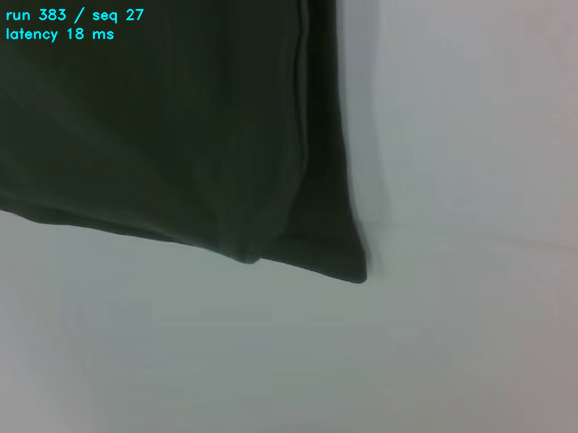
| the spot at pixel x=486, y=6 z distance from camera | 21.0cm. |
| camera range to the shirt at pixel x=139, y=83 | 28.6cm. |
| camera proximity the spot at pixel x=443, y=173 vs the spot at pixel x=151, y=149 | The spot at pixel x=443, y=173. |
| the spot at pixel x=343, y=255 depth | 32.9cm. |
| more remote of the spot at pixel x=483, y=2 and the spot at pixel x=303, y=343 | The spot at pixel x=303, y=343. |
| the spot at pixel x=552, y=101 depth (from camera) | 22.8cm. |
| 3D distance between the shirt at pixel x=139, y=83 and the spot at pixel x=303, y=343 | 19.1cm. |
